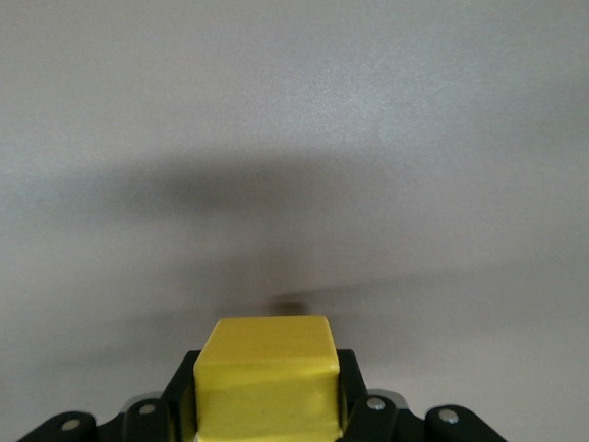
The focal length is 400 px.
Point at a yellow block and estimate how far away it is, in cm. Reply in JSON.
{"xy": [266, 371], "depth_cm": 12.6}
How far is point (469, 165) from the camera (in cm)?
17.6
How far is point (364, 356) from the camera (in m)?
0.195
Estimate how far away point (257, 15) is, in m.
0.165
